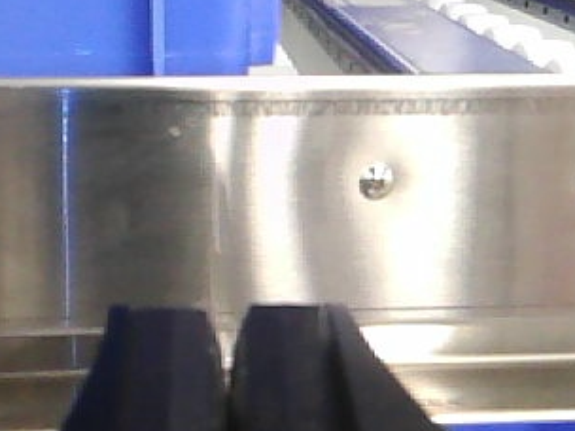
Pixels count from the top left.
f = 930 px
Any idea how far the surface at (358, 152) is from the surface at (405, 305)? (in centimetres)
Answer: 4.7 cm
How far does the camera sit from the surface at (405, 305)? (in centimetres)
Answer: 25.8 cm
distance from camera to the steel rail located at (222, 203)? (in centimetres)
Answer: 24.1 cm
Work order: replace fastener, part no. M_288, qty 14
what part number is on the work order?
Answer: M_288
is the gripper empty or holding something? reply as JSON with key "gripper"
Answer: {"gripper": "empty"}
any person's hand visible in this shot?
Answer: No, there's no hand in view.
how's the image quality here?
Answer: Bright but soft, with strong glare on the metal
